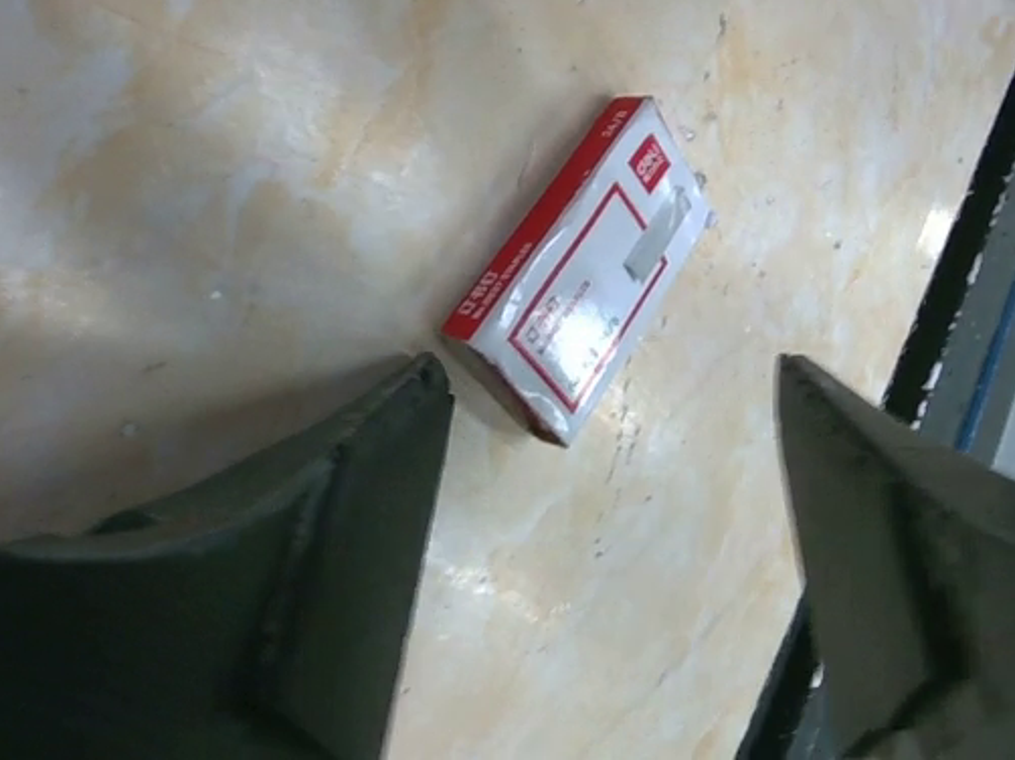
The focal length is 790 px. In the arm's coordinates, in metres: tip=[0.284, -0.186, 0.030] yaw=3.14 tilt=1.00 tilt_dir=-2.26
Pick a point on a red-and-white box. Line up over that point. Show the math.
Red-and-white box: pixel (565, 300)
Where the gripper would land: (557, 362)
Error right in the image ≈ 0.002 m
Error up in the image ≈ 0.012 m
Image right, in the arm's axes = (cos(yaw), sin(yaw)) = (cos(3.14), sin(3.14)) = (-1.000, 0.002)
Image up, in the arm's axes = (-sin(yaw), cos(yaw)) = (-0.002, -1.000)
Move = error right × image right + error up × image up = 0.002 × (-1.000, 0.002) + 0.012 × (-0.002, -1.000) = (-0.002, -0.012) m
Target = tip + move = (0.284, -0.186) + (-0.002, -0.012) = (0.282, -0.198) m
Length of the move = √((-0.002)² + (-0.012)²) = 0.012 m
Lined up to begin with (within 0.02 m)? 0.012 < 0.02, so yes
